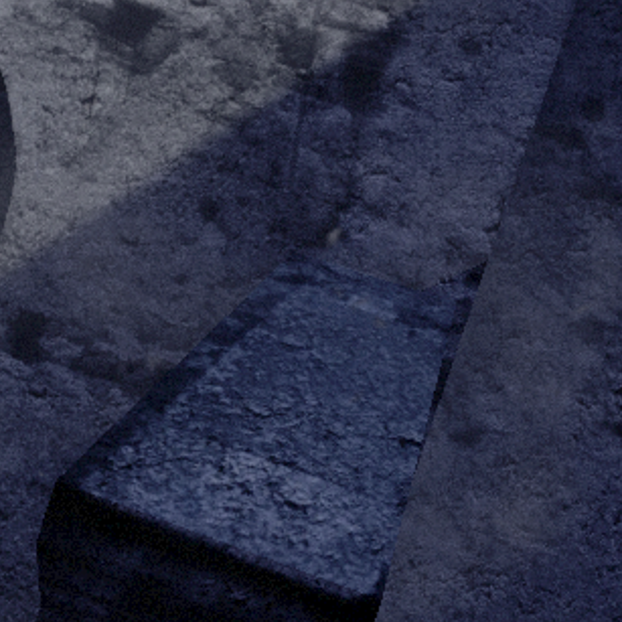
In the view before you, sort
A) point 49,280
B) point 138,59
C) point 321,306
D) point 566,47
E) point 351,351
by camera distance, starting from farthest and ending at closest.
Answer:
point 566,47, point 138,59, point 49,280, point 321,306, point 351,351

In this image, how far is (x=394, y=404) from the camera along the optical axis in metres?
1.80

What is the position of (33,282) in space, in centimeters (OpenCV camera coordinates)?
(-114, -9, 277)

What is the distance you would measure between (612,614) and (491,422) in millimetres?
969

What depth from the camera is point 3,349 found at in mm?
2696

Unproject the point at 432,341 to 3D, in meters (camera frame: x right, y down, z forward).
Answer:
(0.42, 0.12, 2.23)

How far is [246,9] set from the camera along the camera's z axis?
3.07 meters

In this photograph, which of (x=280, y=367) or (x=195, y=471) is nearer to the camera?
(x=195, y=471)

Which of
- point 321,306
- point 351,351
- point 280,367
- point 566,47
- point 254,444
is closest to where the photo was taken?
point 254,444

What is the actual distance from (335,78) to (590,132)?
1217mm

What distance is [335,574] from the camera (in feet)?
3.85

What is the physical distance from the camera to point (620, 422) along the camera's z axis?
9.09 ft

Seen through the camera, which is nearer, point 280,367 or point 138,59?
point 280,367

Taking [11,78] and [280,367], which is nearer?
[280,367]

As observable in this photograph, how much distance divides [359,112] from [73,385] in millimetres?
1618

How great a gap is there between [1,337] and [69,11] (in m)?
1.45

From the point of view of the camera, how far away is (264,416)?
1609 mm

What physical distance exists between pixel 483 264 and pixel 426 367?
0.78 m

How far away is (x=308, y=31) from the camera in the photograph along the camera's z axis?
9.91 feet

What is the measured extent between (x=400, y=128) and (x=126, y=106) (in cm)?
115

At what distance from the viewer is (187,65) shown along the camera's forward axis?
3.01 metres

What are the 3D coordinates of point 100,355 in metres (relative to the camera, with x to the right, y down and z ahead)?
(-0.85, 0.20, 2.66)

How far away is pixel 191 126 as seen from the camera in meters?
2.93
